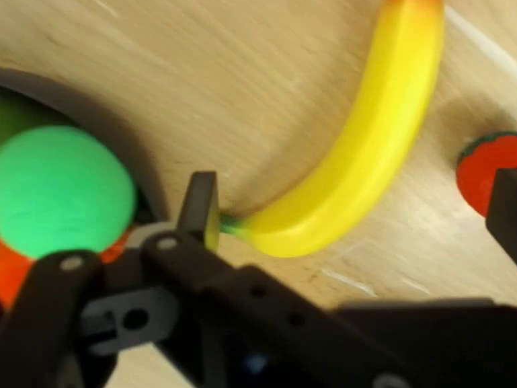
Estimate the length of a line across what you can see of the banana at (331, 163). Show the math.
Real size ≈ 15.5 cm
Edge pixels: (268, 254), (444, 5)
Apparent size = sqrt((444 - 268)^2 + (254 - 5)^2) = 305 px
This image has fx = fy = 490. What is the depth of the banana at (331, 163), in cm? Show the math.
Depth = focal length * real size / apparent size = 490 * 15.5 / 305 = 24.9 cm
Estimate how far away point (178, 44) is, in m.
0.254
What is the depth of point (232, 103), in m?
0.268
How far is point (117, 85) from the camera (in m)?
0.266
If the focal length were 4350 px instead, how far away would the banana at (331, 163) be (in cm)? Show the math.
Depth = focal length * real size / apparent size = 4350 * 15.5 / 305 = 221.1 cm
